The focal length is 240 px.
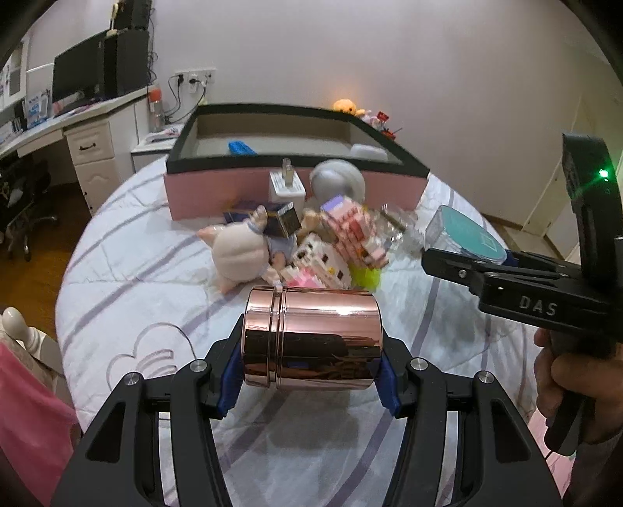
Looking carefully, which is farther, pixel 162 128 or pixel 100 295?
pixel 162 128

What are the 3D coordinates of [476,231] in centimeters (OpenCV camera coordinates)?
(13.0, -1.9, 14.8)

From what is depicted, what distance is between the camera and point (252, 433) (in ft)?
0.311

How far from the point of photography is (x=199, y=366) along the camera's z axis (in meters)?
0.073

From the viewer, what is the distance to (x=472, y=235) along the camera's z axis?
14.3 cm

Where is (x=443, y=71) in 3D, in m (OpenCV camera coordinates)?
(0.892, -1.199, 1.010)

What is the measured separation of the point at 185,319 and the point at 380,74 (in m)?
1.541

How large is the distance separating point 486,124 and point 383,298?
6.666ft

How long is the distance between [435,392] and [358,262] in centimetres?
10.5

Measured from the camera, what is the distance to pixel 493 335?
159 mm

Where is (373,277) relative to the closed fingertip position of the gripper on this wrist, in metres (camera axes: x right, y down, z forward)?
(0.052, -0.019, 0.046)

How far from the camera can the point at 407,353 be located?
0.273 feet

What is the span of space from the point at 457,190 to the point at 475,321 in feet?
6.624

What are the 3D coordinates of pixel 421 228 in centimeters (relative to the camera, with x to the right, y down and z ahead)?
(13.5, -3.3, 25.5)

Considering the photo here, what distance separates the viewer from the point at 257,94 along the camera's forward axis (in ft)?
3.653

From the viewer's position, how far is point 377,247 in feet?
0.467

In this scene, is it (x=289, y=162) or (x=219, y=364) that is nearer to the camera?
(x=219, y=364)

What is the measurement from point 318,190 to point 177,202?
0.123m

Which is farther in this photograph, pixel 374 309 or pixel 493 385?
pixel 374 309

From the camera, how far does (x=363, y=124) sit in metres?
0.356

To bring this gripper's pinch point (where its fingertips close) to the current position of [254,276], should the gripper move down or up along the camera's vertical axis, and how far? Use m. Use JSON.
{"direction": "up", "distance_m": 0.022}

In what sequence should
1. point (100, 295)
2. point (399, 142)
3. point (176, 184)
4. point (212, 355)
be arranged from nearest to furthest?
point (212, 355)
point (100, 295)
point (176, 184)
point (399, 142)

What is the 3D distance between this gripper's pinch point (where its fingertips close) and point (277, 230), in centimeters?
6.1

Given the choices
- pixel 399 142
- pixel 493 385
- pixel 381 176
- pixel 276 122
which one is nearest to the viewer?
pixel 493 385

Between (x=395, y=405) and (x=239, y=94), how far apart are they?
1.468 metres

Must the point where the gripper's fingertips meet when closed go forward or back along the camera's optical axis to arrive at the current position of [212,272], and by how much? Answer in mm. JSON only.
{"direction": "forward", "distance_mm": 32}

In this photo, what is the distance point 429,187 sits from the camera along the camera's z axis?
0.342 m
